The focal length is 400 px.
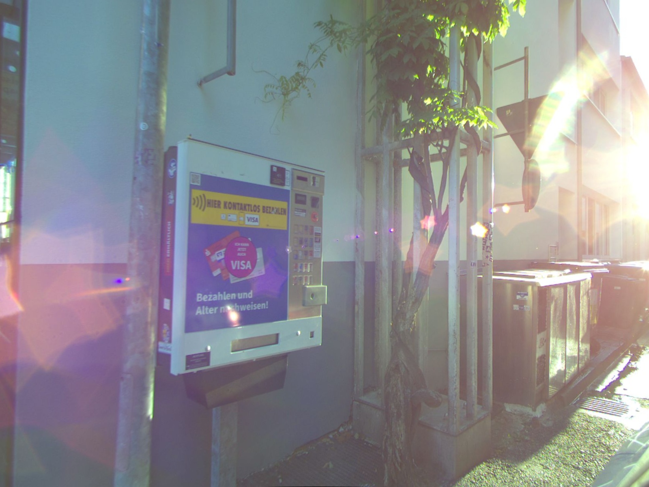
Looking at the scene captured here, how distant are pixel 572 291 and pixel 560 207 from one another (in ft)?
11.4

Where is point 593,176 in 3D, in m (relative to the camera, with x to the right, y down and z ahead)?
(6.20, -1.49, 9.38)

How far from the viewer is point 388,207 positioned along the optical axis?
3773 millimetres

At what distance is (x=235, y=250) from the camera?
2.00 meters

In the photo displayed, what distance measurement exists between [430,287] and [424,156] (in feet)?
5.76

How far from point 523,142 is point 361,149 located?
9.31 ft

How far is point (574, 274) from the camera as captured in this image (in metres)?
4.97

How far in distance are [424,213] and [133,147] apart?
77.3 inches

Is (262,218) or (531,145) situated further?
(531,145)

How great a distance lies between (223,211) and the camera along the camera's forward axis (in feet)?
6.36

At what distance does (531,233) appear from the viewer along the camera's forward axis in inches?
253

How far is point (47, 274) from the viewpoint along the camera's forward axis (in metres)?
1.83

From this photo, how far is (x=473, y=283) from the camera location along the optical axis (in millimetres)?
4524

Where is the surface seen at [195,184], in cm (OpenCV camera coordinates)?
(-58, -26, 180)

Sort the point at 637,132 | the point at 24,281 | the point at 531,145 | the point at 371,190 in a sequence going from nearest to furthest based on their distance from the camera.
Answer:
the point at 24,281 < the point at 371,190 < the point at 531,145 < the point at 637,132

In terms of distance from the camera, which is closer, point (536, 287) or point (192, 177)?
point (192, 177)

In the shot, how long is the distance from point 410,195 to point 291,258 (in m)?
1.99

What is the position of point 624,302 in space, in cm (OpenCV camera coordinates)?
(628, 118, 855)

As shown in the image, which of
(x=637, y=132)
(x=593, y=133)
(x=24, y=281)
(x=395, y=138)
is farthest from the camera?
(x=637, y=132)

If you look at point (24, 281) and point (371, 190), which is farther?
point (371, 190)

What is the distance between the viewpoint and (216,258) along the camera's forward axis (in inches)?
73.6

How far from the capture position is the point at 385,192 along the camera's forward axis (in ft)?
12.3

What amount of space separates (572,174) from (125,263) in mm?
8509
